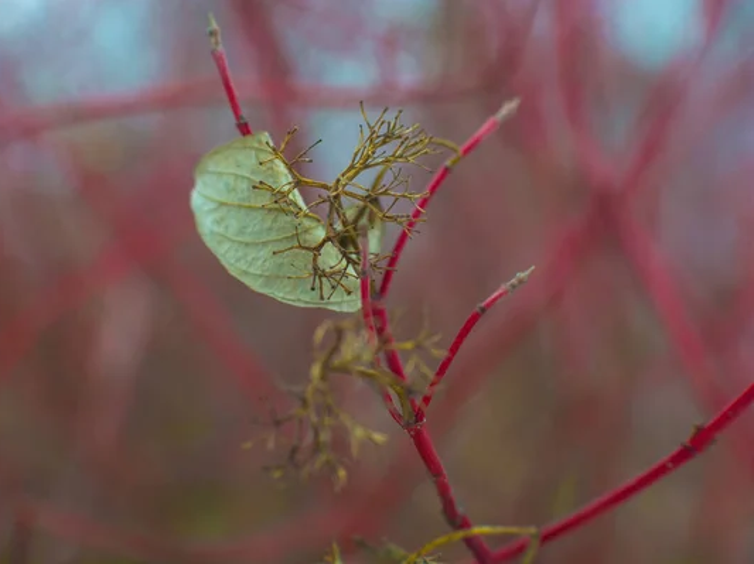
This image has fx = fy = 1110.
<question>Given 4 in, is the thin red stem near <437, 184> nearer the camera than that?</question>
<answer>No.</answer>
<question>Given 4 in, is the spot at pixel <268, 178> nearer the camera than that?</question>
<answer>No.</answer>
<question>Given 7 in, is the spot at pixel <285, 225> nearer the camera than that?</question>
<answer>No.</answer>
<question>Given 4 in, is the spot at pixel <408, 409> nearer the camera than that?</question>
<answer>No.</answer>
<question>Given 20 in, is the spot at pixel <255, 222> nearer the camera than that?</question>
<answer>Yes.</answer>
